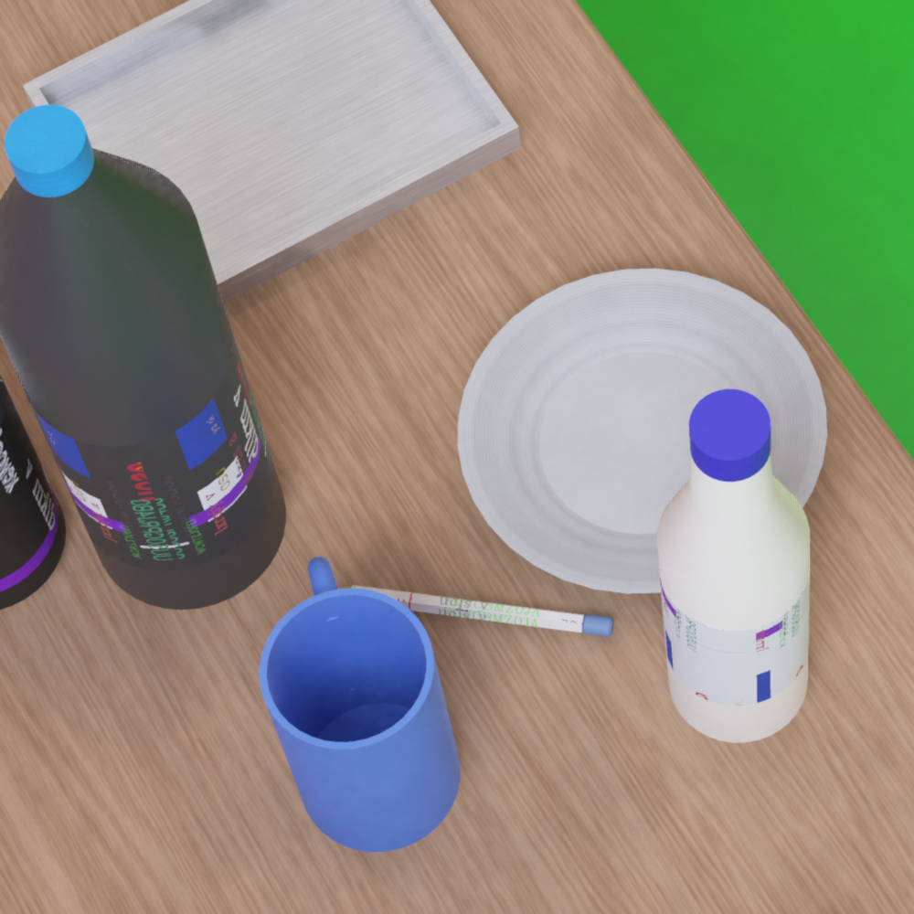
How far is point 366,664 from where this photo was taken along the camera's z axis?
1304 millimetres

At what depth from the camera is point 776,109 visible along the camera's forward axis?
2193 mm

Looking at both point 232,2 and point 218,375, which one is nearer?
point 218,375

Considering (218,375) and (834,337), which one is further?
(834,337)

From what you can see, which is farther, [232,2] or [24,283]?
[232,2]

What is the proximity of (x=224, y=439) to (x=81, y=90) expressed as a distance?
30.5 cm

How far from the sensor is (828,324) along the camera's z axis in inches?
82.94

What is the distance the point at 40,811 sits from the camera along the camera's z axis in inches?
52.58

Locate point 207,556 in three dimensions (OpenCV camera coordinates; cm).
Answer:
(-10.8, 4.3, 133.4)

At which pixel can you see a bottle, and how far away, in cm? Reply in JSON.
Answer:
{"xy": [735, 579], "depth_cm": 118.9}

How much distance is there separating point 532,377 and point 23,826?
11.98 inches

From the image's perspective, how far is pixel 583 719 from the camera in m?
1.332

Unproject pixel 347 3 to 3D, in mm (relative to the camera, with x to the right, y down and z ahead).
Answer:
(-54, -224, 1519)

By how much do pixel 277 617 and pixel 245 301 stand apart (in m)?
0.166

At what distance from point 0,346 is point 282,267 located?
0.452ft

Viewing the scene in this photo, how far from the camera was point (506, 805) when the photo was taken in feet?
4.319

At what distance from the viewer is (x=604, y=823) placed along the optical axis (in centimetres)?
130.8

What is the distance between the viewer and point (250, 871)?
1313mm

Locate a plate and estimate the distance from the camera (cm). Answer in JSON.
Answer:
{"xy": [620, 413], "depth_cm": 139.6}
